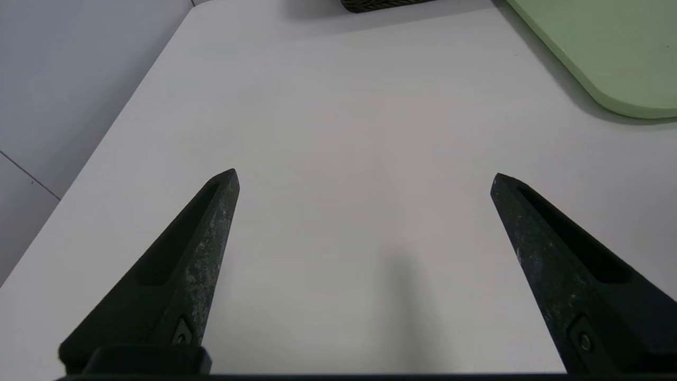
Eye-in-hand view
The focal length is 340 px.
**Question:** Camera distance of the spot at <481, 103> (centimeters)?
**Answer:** About 26.8 centimeters.

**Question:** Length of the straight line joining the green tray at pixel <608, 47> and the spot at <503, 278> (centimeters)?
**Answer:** About 24.6 centimeters.

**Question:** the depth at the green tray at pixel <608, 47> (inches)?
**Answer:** About 11.2 inches.

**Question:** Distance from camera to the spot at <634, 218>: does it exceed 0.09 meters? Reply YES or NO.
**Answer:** YES.

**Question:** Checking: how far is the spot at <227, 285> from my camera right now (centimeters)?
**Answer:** About 19.9 centimeters.

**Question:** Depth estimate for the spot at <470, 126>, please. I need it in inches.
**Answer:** About 10.0 inches.

